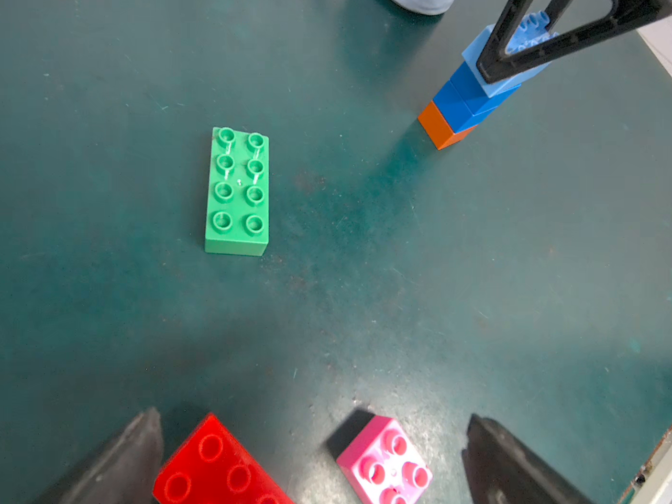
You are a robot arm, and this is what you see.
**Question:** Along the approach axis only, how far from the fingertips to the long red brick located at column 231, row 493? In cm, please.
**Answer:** About 1.1 centimetres

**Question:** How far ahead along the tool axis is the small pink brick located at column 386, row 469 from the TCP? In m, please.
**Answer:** About 0.025 metres

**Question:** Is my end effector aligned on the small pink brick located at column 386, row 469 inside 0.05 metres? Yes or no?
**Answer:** No

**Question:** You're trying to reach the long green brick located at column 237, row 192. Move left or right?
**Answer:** Left

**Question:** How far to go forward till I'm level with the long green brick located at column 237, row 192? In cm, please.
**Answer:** About 10.3 centimetres

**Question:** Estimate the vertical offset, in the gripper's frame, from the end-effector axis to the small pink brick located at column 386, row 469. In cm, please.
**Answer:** Down: 5.6 centimetres

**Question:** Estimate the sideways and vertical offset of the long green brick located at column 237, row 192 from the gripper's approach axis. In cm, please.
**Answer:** Left: 4.0 centimetres, up: 4.0 centimetres

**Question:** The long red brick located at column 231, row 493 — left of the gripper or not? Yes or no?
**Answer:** Yes

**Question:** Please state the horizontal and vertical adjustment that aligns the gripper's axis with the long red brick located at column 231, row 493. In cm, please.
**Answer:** Left: 3.2 centimetres, down: 4.6 centimetres

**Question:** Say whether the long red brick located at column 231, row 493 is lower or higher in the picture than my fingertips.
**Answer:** Lower

